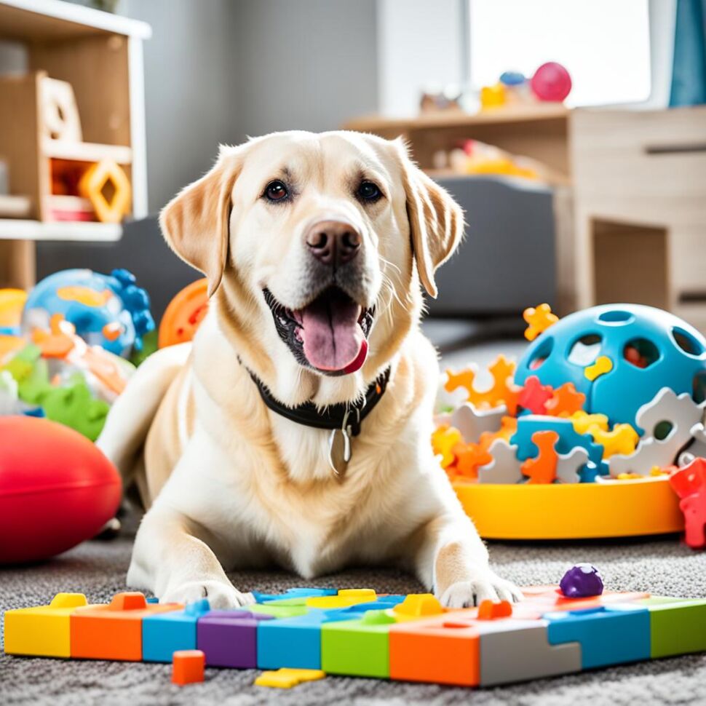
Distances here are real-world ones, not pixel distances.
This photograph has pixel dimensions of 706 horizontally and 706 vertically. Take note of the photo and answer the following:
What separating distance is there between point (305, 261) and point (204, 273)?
0.29 m

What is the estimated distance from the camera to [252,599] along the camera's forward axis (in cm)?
144

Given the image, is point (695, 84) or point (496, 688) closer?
point (496, 688)

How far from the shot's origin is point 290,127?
729 cm

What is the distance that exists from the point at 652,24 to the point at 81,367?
5041mm

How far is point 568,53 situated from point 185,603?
5.96 metres

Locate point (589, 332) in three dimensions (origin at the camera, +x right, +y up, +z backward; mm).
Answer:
(503, 44, -2348)

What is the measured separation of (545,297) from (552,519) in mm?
2340

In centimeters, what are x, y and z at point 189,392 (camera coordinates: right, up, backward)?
(-32, -8, -215)

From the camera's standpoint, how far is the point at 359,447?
1.83m

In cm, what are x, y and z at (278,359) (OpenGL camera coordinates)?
(-12, -1, -179)

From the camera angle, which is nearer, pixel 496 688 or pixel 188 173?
pixel 496 688

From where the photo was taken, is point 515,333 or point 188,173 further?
point 188,173

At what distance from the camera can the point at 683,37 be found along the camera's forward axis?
220 inches

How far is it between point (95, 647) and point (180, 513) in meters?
0.52

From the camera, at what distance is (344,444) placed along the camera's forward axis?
182cm

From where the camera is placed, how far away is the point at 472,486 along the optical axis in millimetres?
2168

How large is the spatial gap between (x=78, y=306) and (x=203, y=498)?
112 cm

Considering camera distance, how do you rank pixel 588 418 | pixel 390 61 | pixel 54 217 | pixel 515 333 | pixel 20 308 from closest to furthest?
1. pixel 588 418
2. pixel 20 308
3. pixel 515 333
4. pixel 54 217
5. pixel 390 61

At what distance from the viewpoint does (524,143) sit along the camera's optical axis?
6.63 m

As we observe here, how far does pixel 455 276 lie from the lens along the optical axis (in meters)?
4.16

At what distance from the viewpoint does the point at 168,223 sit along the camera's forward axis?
6.22 feet

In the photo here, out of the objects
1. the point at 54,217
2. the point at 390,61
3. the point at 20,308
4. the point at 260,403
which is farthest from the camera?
the point at 390,61
